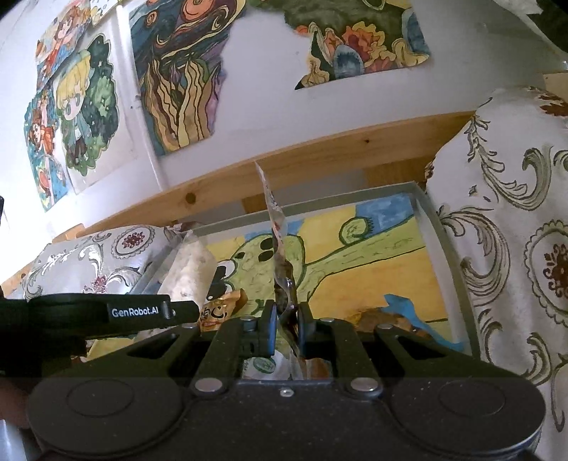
Q: When you look at this photo, can you tell me which of the two, point column 451, row 181 or point column 325, row 177, is positioned farther away from the camera that took it?
A: point column 325, row 177
B: point column 451, row 181
A: A
Q: Measure how far point column 325, row 177 and point column 388, row 301 are from each other.
A: 139 mm
B: 218 mm
A: B
Q: Using depth, how far is point column 367, row 305 from point column 451, row 181?
A: 86 mm
B: 48 mm
C: 269 mm
D: 152 mm
A: D
Q: Given point column 388, row 301 and point column 246, row 304, return the one farther from the camera.
A: point column 388, row 301
B: point column 246, row 304
A: B
Q: Work out how far point column 314, row 294 is from the camera's viewpoint.
A: 238 mm
B: 482 mm
C: 976 mm
A: A
Q: Depth comparison between point column 367, row 305 and point column 260, row 310: which is farther?
A: point column 260, row 310
B: point column 367, row 305
A: A
Q: Any idea how far point column 260, row 310 is from point column 314, row 294?
A: 53 mm
B: 78 mm
A: A
